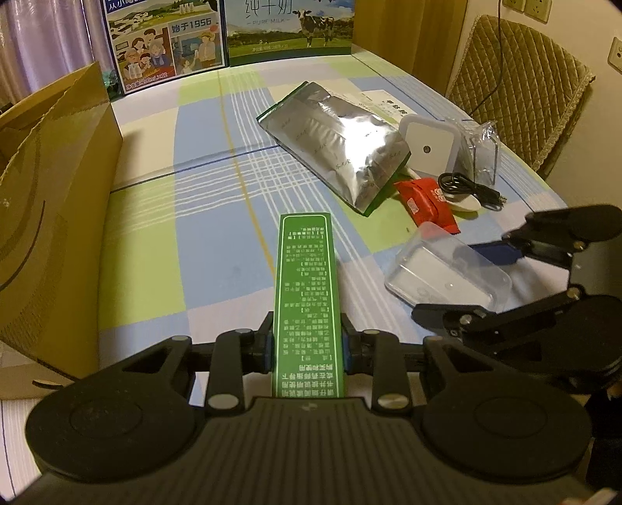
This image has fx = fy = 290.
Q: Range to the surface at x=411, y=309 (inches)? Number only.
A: 7.7
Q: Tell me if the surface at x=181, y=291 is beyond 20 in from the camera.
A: no
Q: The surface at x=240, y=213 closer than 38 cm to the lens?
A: yes
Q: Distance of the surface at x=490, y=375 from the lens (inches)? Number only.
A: 2.4
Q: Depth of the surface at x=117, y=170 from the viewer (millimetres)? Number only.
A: 287
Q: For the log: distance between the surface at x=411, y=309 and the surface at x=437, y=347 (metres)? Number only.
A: 0.113
